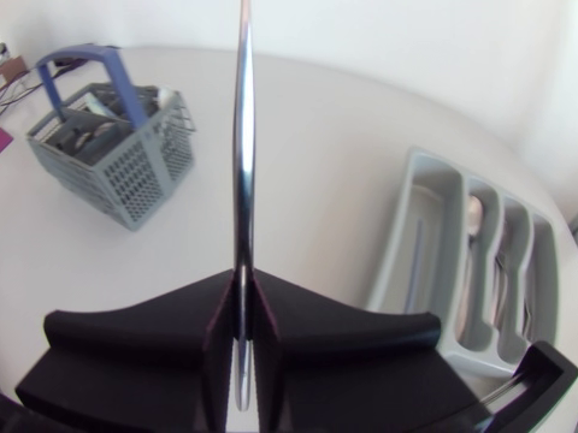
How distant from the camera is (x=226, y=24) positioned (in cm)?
60.4

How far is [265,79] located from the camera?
0.547m

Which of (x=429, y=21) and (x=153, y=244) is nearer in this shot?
(x=153, y=244)

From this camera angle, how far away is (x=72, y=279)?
256 millimetres

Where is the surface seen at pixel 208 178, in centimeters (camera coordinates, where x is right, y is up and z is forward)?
(-11.0, 5.2, 36.4)

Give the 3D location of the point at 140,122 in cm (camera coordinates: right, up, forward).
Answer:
(-15.0, 9.7, 23.8)

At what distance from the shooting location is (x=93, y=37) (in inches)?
30.21

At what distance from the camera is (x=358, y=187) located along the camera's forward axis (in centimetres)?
36.8

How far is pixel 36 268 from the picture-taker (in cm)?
25.3

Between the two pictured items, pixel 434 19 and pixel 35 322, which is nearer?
pixel 35 322

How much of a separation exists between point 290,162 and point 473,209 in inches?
10.82

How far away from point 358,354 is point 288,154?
378mm

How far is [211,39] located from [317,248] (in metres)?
0.701

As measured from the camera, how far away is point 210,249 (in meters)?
0.300

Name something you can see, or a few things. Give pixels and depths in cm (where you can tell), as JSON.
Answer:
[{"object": "basket", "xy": [119, 152], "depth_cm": 23.2}, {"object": "knife", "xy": [242, 143]}]

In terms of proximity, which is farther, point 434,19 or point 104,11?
point 104,11

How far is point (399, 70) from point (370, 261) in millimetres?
489

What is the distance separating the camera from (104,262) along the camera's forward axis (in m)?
0.275
